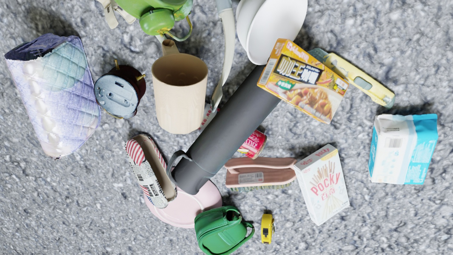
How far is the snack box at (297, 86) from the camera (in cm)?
49.6
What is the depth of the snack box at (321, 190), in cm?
64.1
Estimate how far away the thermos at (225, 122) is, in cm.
53.3
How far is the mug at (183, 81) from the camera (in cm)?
53.1
